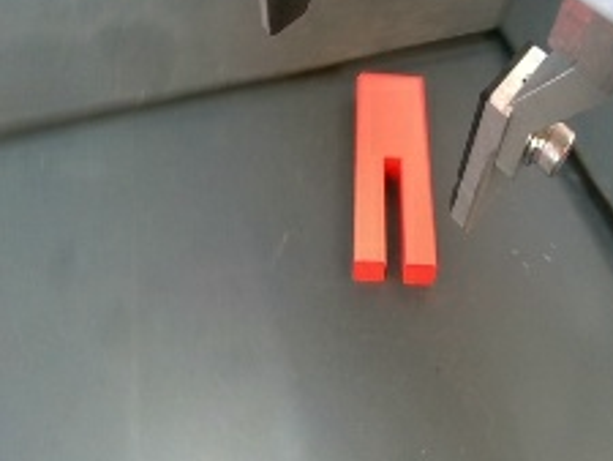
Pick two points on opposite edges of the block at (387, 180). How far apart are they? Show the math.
Actual size ≈ 3.9 cm
Endpoints: (355, 180), (429, 180)
Size in pixels = 429 - 355 = 74 px
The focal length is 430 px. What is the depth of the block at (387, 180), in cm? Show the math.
Depth = focal length * actual size / size in pixels = 430 * 3.9 / 74 = 22.7 cm
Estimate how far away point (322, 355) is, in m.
0.197
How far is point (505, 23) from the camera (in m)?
0.300
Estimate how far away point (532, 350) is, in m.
0.201
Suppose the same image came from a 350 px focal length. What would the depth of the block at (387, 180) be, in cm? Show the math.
Depth = focal length * actual size / size in pixels = 350 * 3.9 / 74 = 18.4 cm
